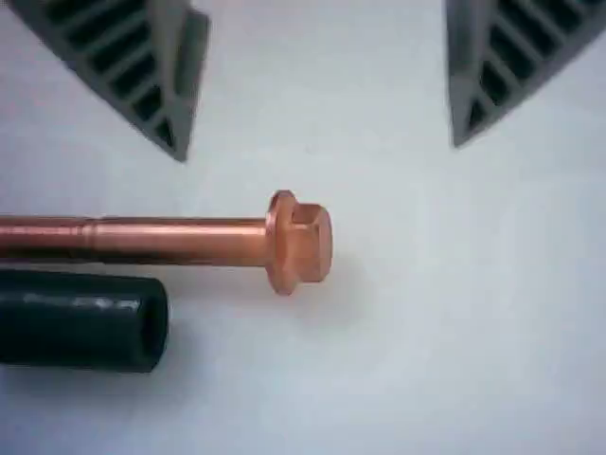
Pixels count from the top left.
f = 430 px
the camera and pixel 601,126 more than 9 centimeters apart?
yes
How far are pixel 151,174 and pixel 494,178 from each other (centimeters)? A rough figure will do.
roughly 15 centimeters
What distance separates pixel 486,171 from pixel 601,126 (centimeters)? A rough figure will do.
roughly 5 centimeters
Less than 7.3 centimeters from the camera: is that where pixel 486,171 is?
no
